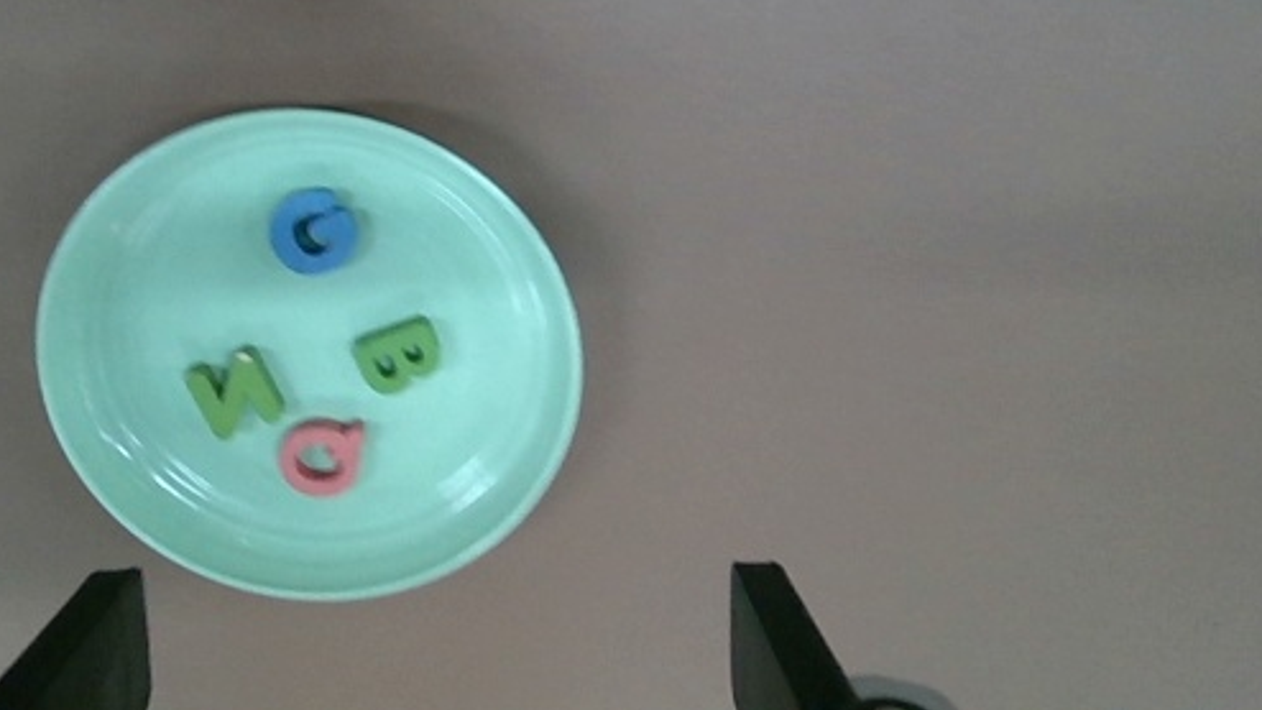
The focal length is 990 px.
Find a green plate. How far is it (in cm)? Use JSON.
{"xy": [167, 279], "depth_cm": 37.3}
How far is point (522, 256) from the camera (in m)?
0.361
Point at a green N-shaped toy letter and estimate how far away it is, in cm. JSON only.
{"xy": [228, 389], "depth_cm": 38.1}
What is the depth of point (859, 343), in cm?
39.0
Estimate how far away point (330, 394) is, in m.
0.389
